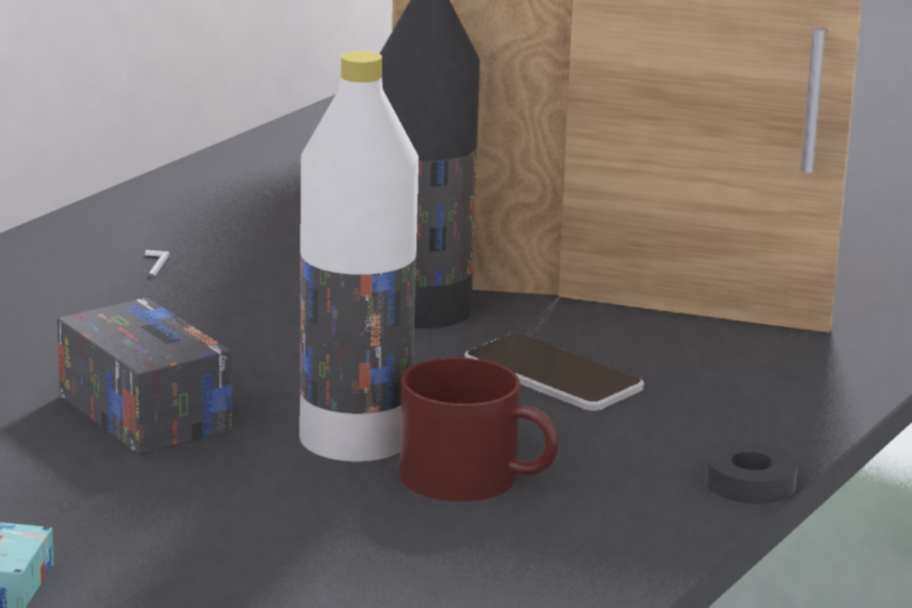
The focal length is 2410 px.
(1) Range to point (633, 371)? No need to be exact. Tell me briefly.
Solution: In this image, the depth of point (633, 371) is roughly 203 cm.
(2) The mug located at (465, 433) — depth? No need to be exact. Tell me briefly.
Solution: The depth of the mug located at (465, 433) is 178 cm.
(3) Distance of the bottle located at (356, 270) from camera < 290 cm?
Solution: Yep.
